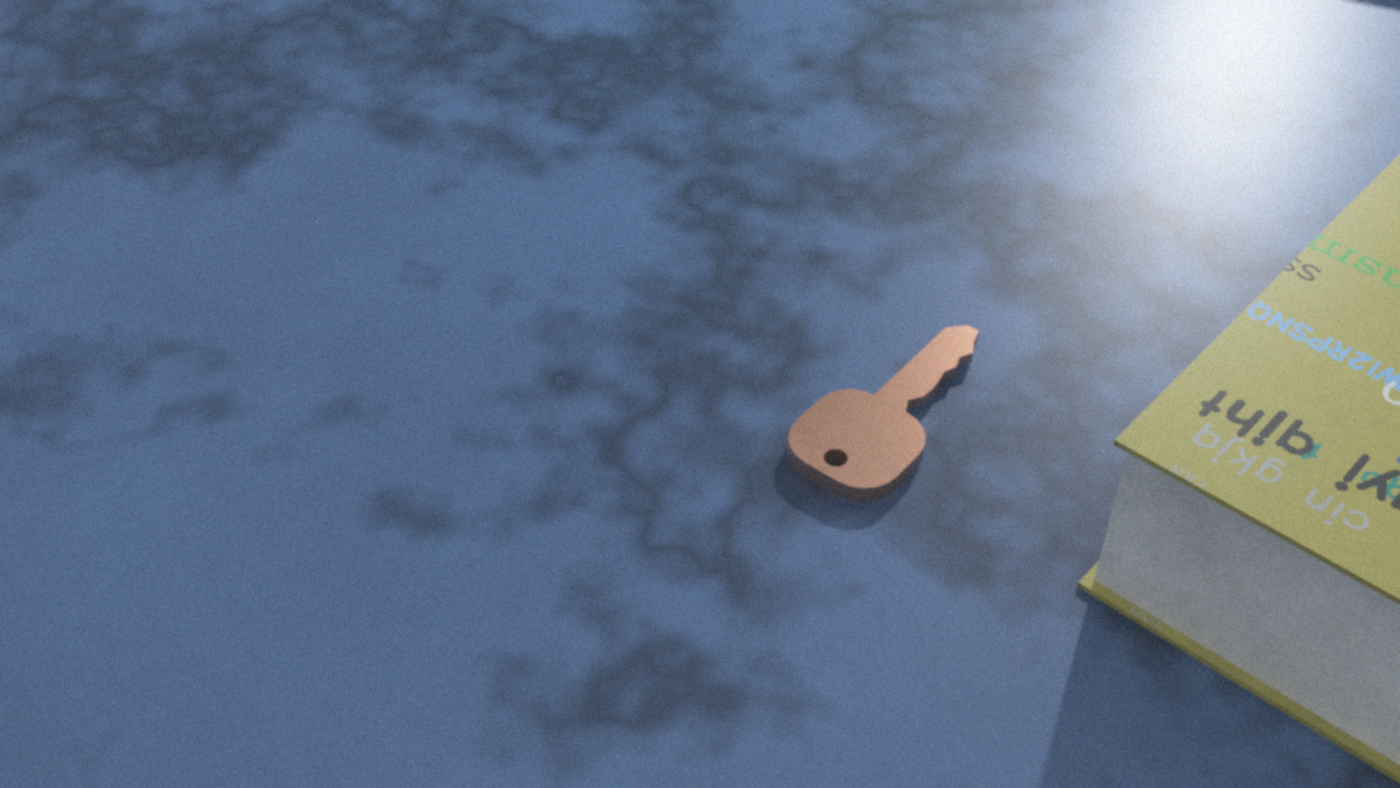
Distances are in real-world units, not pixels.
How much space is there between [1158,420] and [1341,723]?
50mm

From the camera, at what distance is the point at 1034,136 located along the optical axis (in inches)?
13.86

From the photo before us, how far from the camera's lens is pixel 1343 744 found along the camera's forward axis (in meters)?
0.25

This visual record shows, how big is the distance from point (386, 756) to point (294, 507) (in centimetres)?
5.1

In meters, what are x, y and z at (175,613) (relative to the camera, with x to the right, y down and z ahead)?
(-0.079, 0.033, 0.263)

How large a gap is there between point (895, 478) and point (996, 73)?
123 millimetres

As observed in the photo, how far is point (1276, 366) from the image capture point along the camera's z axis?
0.26 meters

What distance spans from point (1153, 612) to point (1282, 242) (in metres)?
0.10

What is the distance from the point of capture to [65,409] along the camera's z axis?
0.964 feet

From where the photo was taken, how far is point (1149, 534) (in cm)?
25.5

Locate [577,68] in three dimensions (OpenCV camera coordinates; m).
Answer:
(-0.026, -0.068, 0.368)

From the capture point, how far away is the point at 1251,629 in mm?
251

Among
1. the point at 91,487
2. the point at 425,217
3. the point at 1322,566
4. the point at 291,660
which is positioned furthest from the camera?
the point at 425,217

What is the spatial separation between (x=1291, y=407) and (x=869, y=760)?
79 mm

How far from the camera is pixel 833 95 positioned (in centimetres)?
36.2

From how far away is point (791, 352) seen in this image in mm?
306

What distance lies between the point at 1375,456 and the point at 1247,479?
20 millimetres

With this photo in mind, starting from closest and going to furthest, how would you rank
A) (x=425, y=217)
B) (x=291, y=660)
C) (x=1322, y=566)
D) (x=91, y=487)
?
(x=1322, y=566) → (x=291, y=660) → (x=91, y=487) → (x=425, y=217)

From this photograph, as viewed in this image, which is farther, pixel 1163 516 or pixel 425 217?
pixel 425 217

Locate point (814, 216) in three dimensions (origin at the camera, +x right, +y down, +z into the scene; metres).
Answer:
(0.022, -0.034, 0.333)

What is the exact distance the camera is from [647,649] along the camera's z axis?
0.26 meters

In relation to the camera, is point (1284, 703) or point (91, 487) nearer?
point (1284, 703)
